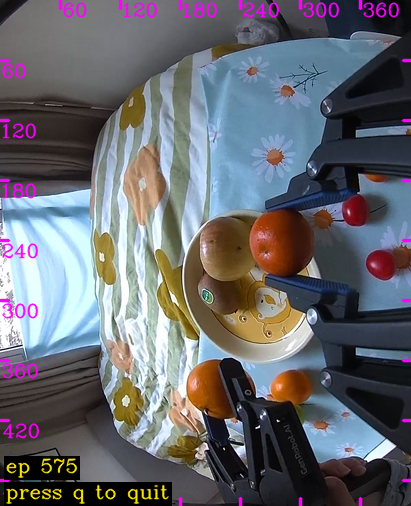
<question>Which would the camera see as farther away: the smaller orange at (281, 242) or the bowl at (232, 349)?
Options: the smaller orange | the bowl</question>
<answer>the bowl</answer>
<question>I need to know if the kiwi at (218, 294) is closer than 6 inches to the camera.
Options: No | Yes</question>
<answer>No</answer>
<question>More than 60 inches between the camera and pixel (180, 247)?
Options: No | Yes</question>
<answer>No</answer>
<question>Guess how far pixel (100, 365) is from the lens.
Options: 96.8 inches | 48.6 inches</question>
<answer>48.6 inches</answer>
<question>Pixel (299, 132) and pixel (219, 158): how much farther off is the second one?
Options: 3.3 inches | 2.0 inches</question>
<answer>3.3 inches</answer>
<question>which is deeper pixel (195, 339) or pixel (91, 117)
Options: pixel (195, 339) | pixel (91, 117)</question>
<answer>pixel (91, 117)</answer>
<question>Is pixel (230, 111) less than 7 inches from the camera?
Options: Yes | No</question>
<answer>No</answer>
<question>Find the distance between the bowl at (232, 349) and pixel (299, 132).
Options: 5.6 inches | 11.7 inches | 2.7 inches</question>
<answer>11.7 inches</answer>
